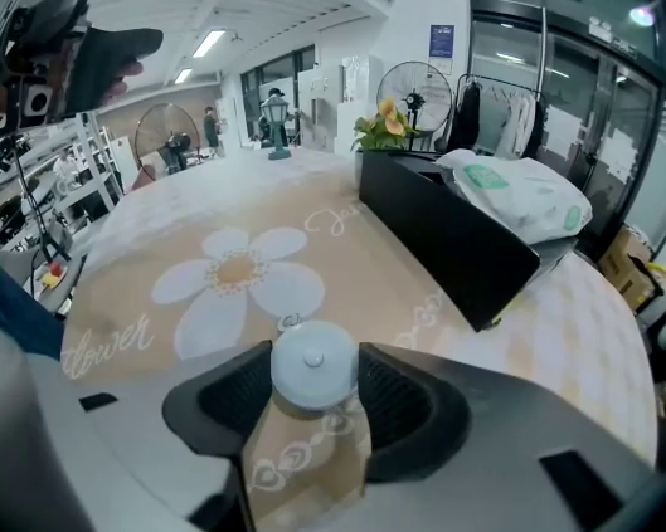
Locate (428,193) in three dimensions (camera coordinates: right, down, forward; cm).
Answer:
(9.2, -6.8, 16.5)

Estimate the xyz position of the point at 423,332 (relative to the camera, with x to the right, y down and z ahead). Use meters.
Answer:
(0.073, 0.054, 0.145)

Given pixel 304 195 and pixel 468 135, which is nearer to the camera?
pixel 304 195

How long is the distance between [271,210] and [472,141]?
3024 millimetres

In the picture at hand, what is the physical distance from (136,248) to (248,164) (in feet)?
1.363

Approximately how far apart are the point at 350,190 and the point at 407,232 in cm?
16.9

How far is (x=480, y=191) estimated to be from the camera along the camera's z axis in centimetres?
13.2

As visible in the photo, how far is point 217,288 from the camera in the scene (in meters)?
0.164

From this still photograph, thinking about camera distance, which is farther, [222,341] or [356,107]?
[356,107]

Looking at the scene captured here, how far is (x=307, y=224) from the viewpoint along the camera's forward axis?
0.248 metres

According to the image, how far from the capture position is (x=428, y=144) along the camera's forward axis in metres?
2.235

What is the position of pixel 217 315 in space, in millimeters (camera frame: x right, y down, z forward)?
(-99, 44, 145)

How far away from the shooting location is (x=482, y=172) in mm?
131

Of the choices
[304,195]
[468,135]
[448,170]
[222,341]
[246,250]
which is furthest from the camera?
[468,135]

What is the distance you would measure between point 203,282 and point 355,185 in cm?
31.2

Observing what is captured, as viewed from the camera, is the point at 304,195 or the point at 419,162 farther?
the point at 304,195

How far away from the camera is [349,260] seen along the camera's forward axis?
7.89 inches

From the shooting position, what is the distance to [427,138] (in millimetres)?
2164

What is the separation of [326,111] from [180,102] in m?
4.743

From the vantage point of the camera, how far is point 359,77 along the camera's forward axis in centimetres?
191.8

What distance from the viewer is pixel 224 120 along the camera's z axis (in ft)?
14.640

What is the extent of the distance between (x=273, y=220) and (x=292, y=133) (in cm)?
486.6

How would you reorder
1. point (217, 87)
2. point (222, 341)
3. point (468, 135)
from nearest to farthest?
point (222, 341) < point (468, 135) < point (217, 87)
